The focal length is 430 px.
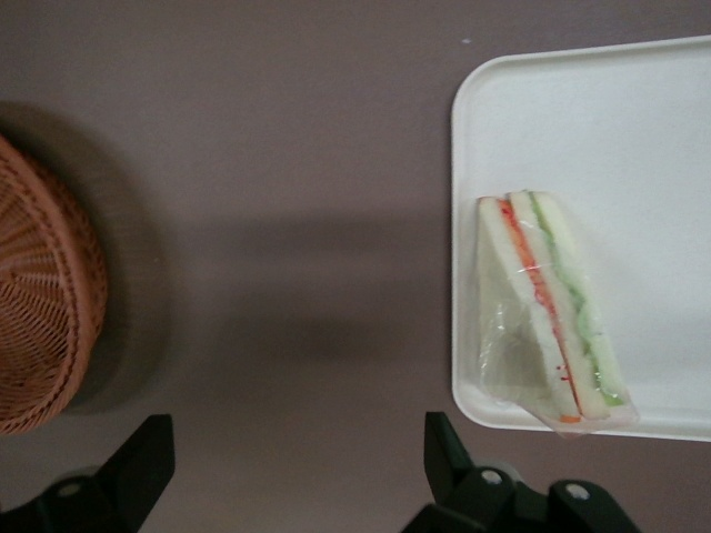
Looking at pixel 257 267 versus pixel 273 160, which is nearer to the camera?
pixel 273 160

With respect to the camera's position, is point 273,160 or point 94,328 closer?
point 273,160

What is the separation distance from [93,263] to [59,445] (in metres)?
0.238

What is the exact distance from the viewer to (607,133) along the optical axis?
275mm

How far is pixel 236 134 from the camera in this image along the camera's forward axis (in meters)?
0.326

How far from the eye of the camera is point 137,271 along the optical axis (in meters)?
0.374

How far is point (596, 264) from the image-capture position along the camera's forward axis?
29.7 centimetres

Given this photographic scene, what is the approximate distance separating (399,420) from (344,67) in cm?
27.8

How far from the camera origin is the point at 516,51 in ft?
0.900

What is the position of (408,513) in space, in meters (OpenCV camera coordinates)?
(0.044, 0.216, 0.384)

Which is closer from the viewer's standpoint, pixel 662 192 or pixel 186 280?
pixel 662 192

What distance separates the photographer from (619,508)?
94mm

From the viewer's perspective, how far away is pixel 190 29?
0.313m

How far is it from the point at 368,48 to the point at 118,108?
204 millimetres

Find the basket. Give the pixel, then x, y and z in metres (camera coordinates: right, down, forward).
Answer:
(39, 300), at (-0.289, 0.025, 0.387)

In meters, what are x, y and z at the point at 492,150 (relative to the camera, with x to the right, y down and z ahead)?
(0.091, -0.083, 0.291)

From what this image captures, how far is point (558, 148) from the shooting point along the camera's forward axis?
0.283 meters
